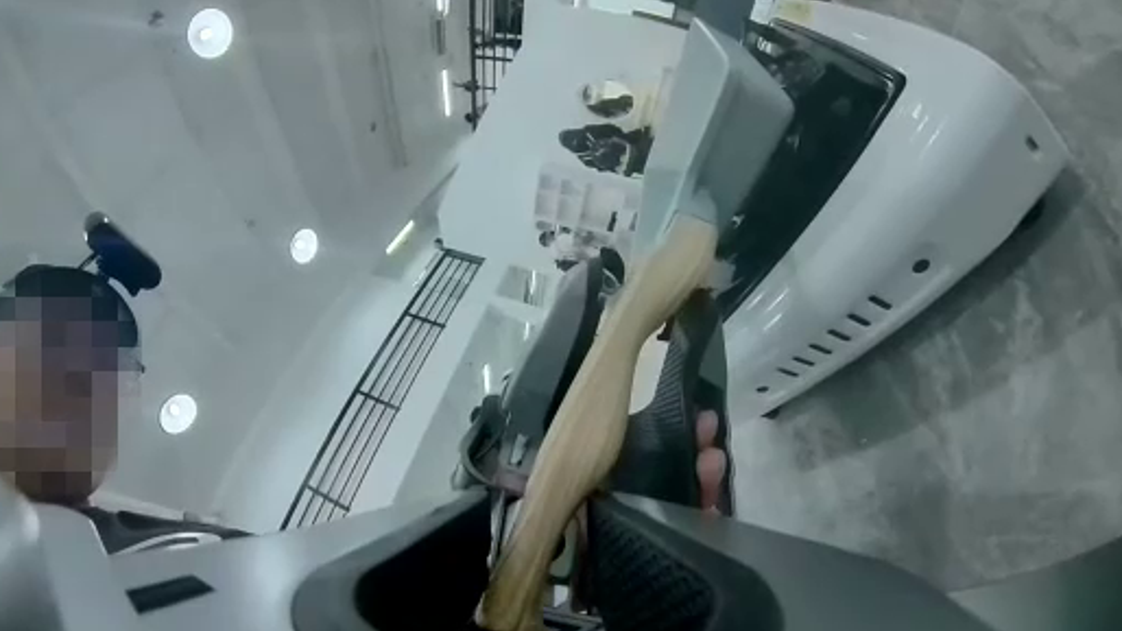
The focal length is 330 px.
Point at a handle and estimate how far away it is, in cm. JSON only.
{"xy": [581, 446], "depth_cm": 9.6}
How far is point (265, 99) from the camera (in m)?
3.065
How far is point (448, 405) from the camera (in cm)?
440.1
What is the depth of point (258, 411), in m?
3.858
